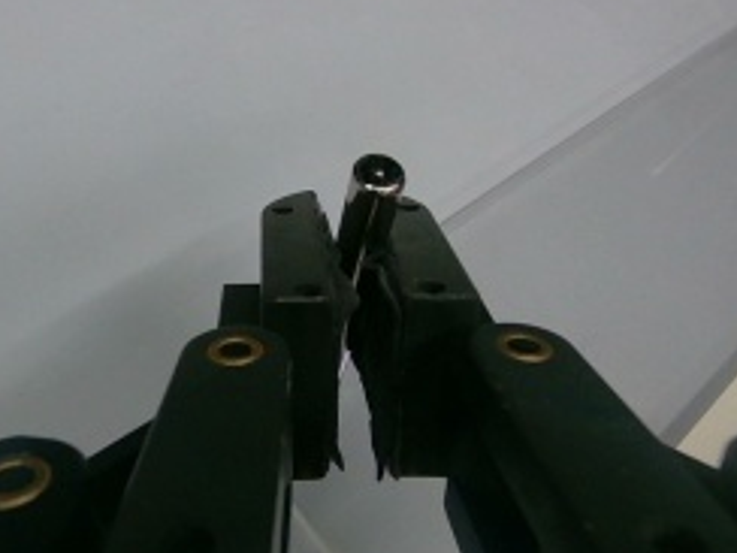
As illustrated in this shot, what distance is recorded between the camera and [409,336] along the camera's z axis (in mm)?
83

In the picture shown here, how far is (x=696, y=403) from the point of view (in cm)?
16.6

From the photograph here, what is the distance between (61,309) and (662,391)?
0.451ft

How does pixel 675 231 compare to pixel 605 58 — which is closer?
pixel 675 231

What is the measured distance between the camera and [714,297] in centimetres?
18.6

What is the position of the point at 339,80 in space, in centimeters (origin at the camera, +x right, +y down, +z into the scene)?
(-0.8, -5.3, 17.7)

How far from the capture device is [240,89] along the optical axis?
163mm

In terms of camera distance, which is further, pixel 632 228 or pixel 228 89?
pixel 632 228

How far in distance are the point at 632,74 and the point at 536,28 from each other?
0.116ft

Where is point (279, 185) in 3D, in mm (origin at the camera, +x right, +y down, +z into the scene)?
(-21, -21, 153)

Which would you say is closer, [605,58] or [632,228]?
[632,228]

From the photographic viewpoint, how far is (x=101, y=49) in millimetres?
154

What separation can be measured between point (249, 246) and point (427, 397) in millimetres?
71

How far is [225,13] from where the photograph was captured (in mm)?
174

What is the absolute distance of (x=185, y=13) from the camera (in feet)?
0.554

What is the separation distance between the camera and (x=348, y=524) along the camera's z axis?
0.122 metres

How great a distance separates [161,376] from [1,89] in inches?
3.02
